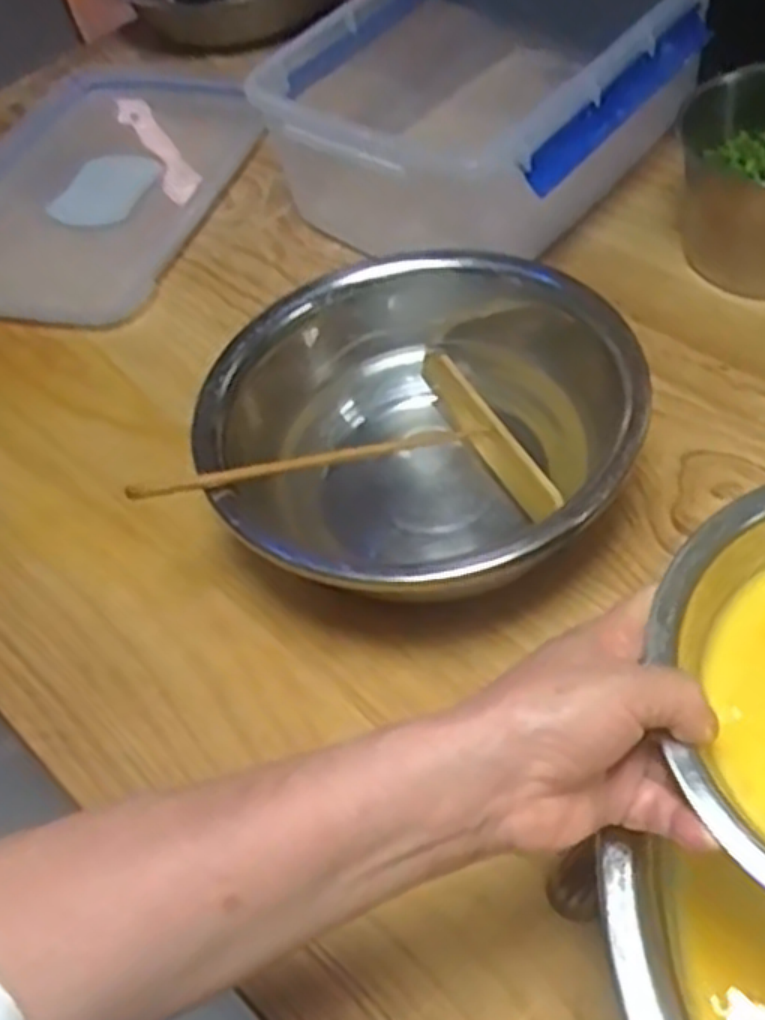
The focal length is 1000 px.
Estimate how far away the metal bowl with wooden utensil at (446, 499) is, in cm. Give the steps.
Edges: (191, 425), (647, 425)
Real size ≈ 29.3 cm
Apparent size = 647 − 191 = 456 px
Distance from the camera = focal length × real size / apparent size = 1000 × 29.3 / 456 = 64.3 cm
